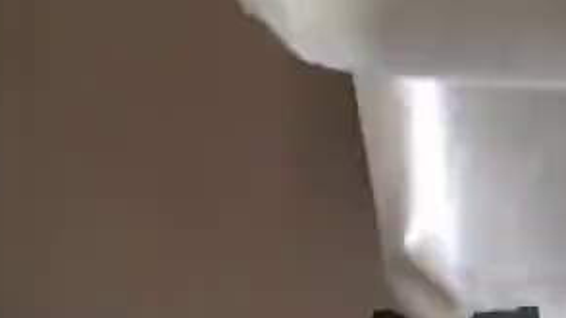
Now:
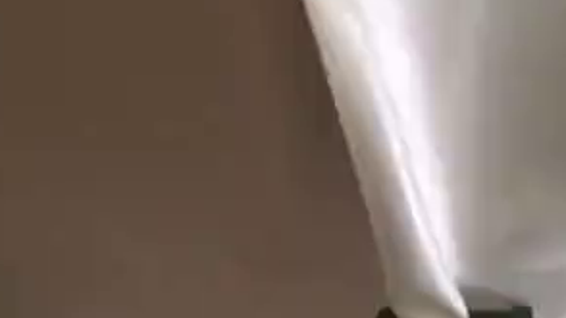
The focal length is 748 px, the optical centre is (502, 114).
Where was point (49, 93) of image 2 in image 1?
[112, 278]
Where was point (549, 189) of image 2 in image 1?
out of view
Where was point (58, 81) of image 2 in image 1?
[122, 271]
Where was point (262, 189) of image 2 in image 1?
out of view
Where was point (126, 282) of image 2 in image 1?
out of view
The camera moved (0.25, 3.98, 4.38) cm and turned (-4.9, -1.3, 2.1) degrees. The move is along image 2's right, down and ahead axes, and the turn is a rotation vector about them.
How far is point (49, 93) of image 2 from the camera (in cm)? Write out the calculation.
Match in image 1: (112, 278)
Lens distortion: too large to triangulate
Depth ≈ 18.5 cm
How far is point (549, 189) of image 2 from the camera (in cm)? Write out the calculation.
Match in image 1: out of view, so can't triangulate
Depth ≈ 17.4 cm
